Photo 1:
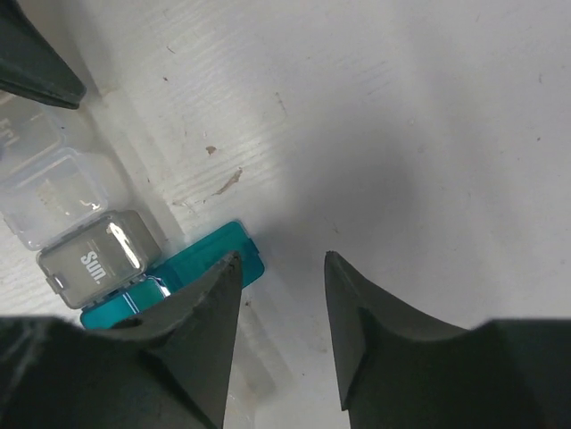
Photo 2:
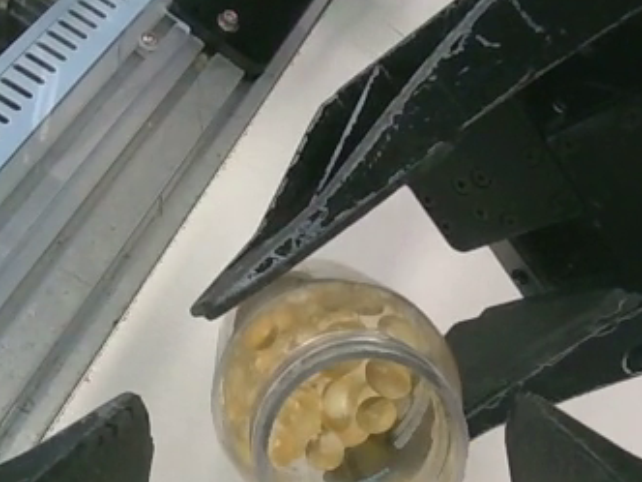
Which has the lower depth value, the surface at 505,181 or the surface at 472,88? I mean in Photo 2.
The surface at 472,88.

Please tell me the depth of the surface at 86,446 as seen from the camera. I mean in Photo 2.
0.111 m.

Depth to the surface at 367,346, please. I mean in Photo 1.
0.070 m.

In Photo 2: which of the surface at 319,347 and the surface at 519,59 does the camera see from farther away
The surface at 519,59.

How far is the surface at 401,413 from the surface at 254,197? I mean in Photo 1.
0.110 m.

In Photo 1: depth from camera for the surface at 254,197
0.155 m.

